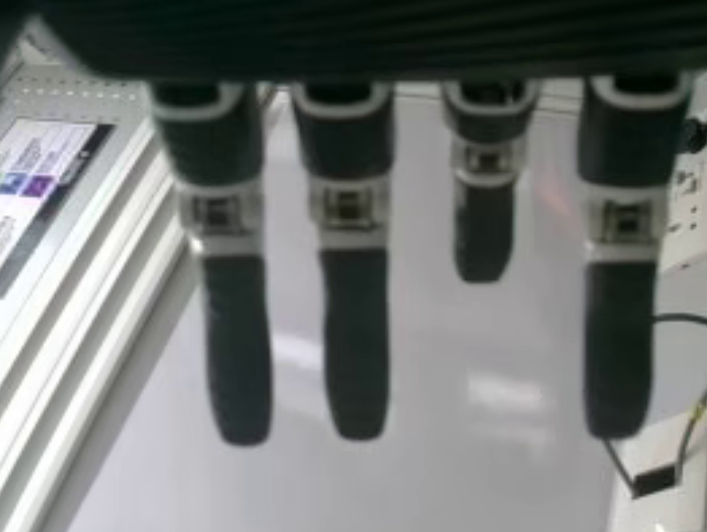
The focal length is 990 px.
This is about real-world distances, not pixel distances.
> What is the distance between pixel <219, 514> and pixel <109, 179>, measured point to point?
~60.6 cm
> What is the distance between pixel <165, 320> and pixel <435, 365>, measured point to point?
~34.8 cm
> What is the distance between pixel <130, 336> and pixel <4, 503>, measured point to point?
~26.8 cm
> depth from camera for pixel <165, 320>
~123.2 cm
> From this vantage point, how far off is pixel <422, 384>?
~111.4 cm
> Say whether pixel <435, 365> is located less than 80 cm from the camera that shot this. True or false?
False
